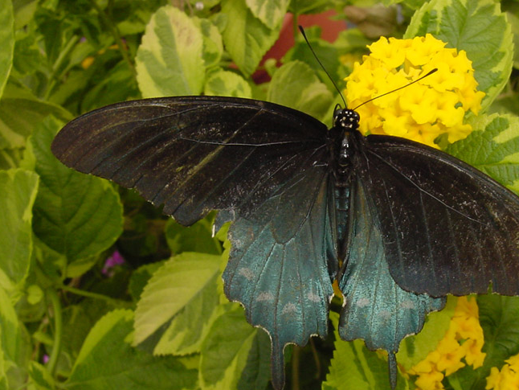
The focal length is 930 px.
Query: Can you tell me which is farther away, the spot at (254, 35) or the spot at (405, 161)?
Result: The spot at (254, 35)
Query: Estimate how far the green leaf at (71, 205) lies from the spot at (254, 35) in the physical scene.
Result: 4.7 cm
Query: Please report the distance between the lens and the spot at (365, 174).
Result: 13.8 cm
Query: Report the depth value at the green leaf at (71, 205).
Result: 17.1 cm
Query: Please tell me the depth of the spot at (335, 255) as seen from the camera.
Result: 13.9 cm
